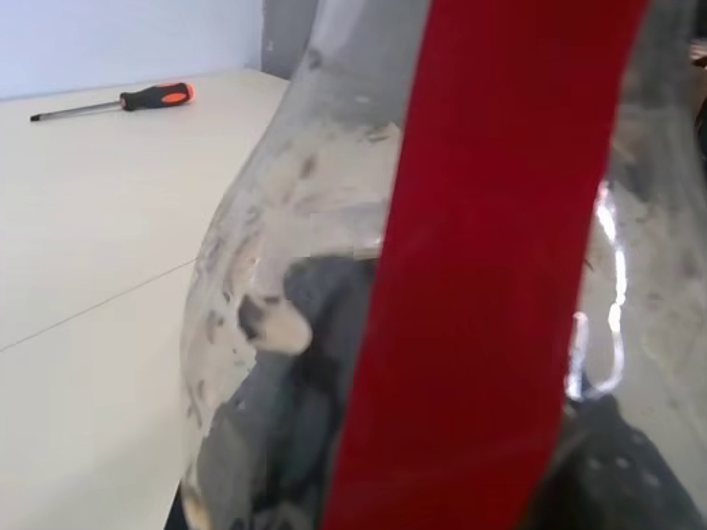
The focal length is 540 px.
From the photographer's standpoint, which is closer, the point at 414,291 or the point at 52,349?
the point at 414,291

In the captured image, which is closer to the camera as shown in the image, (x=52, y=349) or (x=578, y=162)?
(x=578, y=162)

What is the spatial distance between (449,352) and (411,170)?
21 mm

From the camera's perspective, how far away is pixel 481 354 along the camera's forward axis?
60mm

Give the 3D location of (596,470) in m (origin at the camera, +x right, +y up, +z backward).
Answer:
(0.029, -0.025, -0.064)

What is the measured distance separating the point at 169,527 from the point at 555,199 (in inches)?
2.38

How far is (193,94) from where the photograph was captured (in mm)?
683

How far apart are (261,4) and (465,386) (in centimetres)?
92.9

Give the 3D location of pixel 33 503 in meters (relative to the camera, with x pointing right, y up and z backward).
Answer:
(-0.112, -0.084, -0.186)

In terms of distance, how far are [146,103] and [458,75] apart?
0.620m

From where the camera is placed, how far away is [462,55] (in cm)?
6.5

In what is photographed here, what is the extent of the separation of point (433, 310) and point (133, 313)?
0.261 m

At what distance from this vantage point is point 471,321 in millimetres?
60

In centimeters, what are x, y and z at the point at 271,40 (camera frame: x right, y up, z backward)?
(-13.1, 35.9, -87.3)

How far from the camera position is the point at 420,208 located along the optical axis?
6.3cm

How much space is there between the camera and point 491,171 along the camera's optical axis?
63 mm

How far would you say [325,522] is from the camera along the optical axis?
6.0cm

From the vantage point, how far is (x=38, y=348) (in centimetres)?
25.6

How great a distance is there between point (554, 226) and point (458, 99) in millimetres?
19

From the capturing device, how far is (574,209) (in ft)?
0.207
